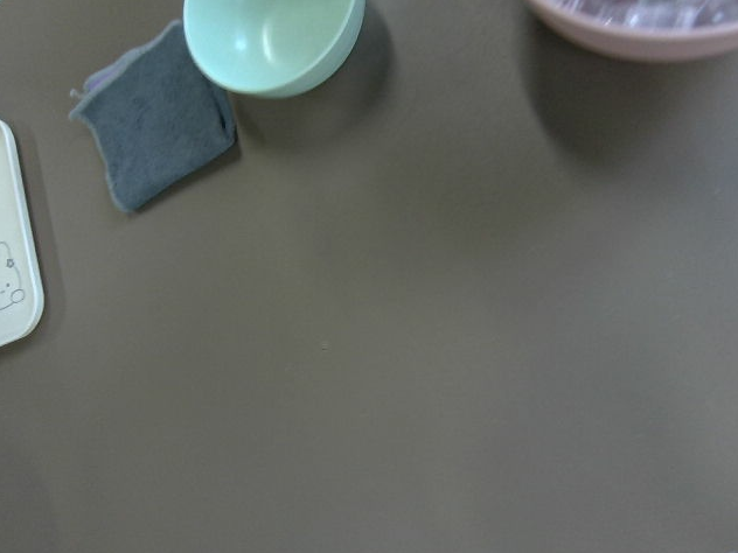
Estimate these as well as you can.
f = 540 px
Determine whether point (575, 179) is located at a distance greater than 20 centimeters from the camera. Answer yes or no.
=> yes
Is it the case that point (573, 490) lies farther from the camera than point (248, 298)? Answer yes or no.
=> no
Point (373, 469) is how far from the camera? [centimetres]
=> approx. 36.8 centimeters
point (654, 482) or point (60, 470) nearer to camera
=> point (654, 482)
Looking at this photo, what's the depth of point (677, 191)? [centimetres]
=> approx. 31.3 centimeters
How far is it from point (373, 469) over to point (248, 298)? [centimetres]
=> approx. 15.6 centimeters
